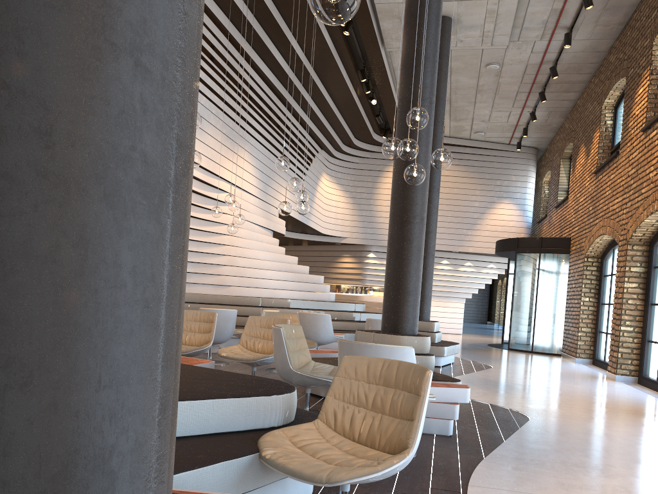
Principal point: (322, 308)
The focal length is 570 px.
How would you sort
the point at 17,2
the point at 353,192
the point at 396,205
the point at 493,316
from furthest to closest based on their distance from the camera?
the point at 493,316
the point at 353,192
the point at 396,205
the point at 17,2

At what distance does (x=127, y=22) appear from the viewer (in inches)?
18.6

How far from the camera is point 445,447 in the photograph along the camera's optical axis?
4157mm

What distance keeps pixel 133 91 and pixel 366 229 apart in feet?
57.7

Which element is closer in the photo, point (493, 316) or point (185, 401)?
point (185, 401)

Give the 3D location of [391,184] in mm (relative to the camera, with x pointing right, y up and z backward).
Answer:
(2159, 3881, -17830)

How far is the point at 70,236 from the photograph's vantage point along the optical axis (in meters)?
0.45

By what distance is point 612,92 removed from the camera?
35.3ft

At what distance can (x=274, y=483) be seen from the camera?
2.61 m

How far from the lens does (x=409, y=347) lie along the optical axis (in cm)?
363

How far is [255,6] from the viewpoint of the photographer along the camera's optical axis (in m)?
9.13

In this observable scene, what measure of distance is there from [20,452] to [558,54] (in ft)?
42.6

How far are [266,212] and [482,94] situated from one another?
620 cm

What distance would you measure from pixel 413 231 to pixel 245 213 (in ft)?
18.6

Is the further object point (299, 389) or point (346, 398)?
point (299, 389)

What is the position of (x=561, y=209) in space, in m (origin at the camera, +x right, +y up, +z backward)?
(6.19, 2.56, -14.67)

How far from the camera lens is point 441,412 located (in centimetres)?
453

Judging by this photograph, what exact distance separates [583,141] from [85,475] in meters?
14.2

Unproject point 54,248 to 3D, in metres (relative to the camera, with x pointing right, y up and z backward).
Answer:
(-0.21, 0.05, -0.44)

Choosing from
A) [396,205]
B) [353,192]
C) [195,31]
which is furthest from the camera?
[353,192]

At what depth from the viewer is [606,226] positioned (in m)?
10.2

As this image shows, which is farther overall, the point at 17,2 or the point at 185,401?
the point at 185,401

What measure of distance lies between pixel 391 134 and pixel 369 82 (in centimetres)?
383
